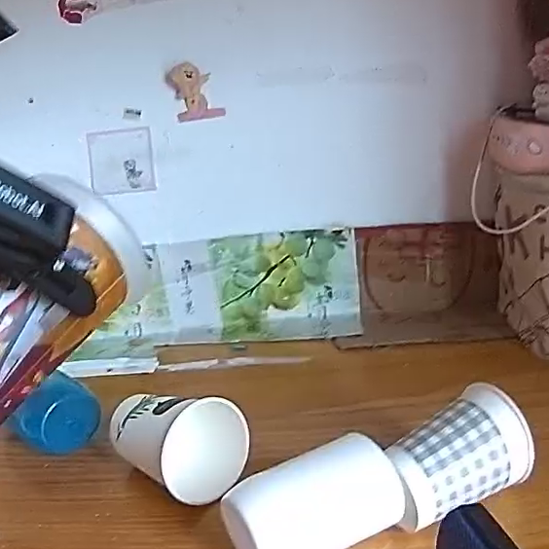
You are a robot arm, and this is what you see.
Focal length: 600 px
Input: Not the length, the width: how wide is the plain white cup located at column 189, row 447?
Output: 2.6 inches.
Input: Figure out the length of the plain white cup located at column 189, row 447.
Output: 3.7 inches.
